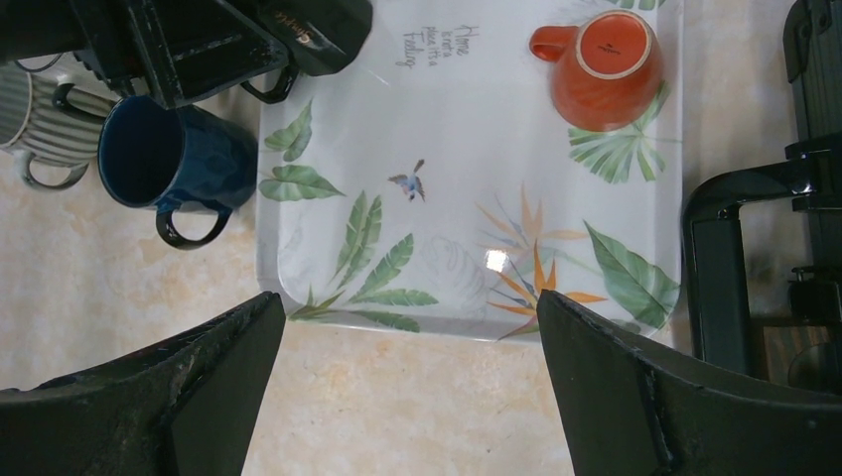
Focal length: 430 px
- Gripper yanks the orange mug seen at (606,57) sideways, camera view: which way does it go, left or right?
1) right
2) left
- 2) left
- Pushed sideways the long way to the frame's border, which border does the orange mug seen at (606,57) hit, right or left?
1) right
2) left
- 2) left
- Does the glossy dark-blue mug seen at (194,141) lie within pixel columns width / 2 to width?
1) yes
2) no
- 2) no
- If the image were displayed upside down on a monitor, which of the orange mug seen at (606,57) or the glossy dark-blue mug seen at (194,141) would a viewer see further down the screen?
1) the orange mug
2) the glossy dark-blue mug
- 1) the orange mug
